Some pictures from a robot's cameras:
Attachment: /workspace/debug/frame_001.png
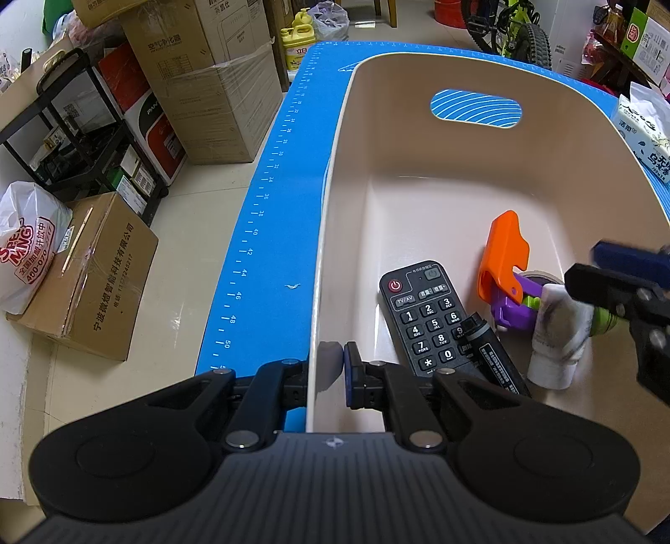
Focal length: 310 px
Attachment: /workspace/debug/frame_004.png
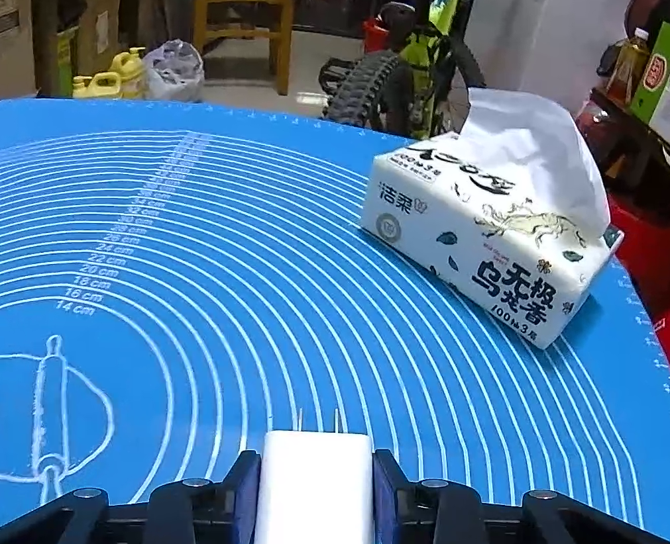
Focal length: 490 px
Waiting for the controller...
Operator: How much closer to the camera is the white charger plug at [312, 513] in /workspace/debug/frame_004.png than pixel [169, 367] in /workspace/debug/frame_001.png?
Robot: 539 mm
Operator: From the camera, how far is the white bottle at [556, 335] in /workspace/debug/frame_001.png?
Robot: 142 mm
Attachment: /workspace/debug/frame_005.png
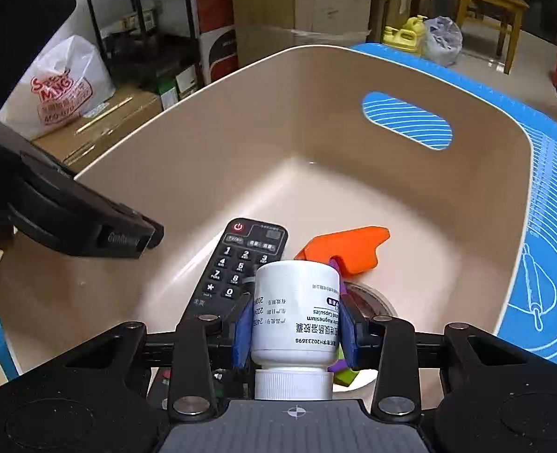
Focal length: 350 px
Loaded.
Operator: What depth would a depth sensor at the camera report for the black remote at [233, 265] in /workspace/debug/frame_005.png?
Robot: 242 mm
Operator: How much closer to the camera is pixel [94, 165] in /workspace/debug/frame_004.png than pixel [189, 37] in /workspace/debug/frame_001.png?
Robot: 205 mm
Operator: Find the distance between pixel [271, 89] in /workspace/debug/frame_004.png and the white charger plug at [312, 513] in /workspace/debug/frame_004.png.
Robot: 1949 mm
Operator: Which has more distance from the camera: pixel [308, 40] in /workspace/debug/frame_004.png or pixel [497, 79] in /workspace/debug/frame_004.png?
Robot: pixel [308, 40] in /workspace/debug/frame_004.png
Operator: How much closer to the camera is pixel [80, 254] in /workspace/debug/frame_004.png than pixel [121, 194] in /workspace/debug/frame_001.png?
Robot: 469 mm
